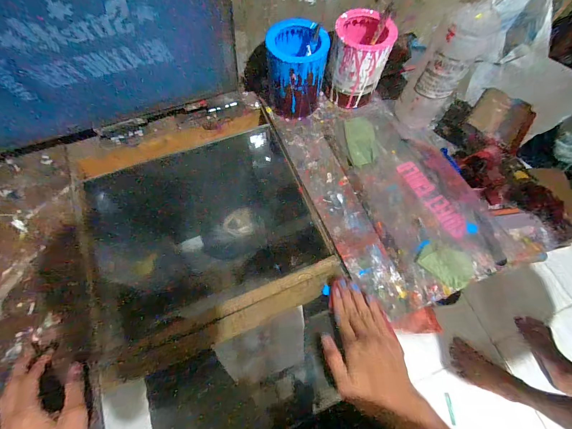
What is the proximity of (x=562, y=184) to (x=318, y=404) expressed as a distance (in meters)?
1.482

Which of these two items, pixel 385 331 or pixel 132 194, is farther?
pixel 132 194

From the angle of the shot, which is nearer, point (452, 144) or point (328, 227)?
point (328, 227)

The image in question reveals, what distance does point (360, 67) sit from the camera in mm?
507

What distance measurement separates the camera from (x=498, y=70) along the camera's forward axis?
0.686 metres

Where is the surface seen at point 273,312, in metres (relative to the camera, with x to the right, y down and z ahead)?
(-0.020, 0.156, 0.438)

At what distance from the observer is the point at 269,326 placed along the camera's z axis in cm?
43.1

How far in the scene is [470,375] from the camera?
38.45 inches

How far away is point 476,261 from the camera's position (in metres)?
0.473

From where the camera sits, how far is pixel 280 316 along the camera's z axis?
43.8 cm

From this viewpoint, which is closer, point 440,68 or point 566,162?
point 440,68

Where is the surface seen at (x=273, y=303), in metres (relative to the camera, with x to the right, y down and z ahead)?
(-0.020, 0.143, 0.443)

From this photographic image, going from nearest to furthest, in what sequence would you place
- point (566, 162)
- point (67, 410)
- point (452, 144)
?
point (67, 410) < point (452, 144) < point (566, 162)

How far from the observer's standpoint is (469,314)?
3.375 ft

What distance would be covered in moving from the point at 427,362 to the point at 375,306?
2.654 feet

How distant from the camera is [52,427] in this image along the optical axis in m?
0.319

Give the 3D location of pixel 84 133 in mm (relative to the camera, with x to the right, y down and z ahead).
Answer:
(-366, -147, 502)

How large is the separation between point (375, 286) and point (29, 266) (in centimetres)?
56.2

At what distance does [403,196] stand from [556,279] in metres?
1.123

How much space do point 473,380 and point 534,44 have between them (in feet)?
3.503

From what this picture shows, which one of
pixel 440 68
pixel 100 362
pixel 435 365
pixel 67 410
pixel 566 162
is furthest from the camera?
pixel 566 162

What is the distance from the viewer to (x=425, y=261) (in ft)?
1.523

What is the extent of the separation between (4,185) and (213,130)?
39.2cm
